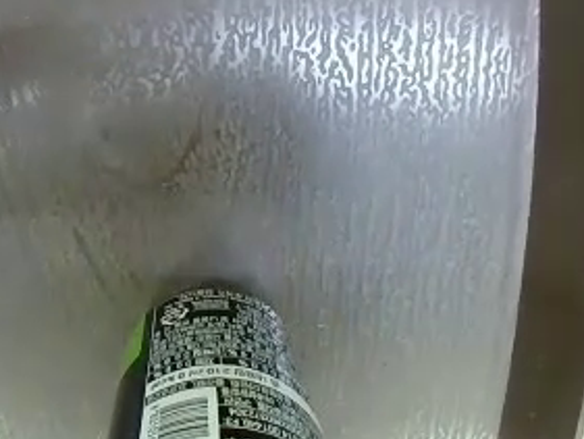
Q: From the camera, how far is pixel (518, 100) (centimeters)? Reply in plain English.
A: The camera is separated from pixel (518, 100) by 21.3 centimeters.
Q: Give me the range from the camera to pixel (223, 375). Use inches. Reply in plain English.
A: The camera is separated from pixel (223, 375) by 5.8 inches.
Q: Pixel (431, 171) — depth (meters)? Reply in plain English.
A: Pixel (431, 171) appears at a camera distance of 0.216 meters.
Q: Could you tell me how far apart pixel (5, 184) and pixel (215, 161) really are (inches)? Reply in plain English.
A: The segment joining pixel (5, 184) and pixel (215, 161) has a length of 2.4 inches.
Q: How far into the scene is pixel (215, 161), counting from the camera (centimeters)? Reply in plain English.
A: The z-distance from the camera to pixel (215, 161) is 20.9 centimeters.
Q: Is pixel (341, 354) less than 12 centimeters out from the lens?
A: no
